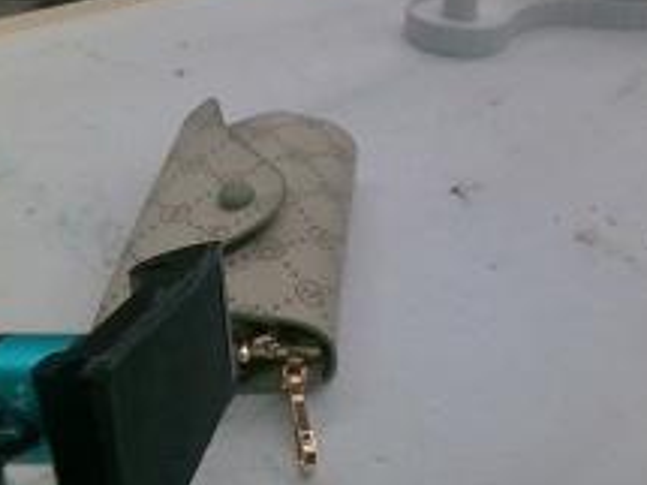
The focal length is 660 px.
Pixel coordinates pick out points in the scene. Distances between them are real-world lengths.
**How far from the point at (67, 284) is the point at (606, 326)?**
16.6 cm

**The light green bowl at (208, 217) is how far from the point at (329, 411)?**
I don't see the light green bowl anywhere in the frame.

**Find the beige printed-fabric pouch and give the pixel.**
(242, 233)

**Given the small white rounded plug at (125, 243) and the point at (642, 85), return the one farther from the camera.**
I can't spot any small white rounded plug.

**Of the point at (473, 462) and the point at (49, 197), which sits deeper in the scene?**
The point at (49, 197)

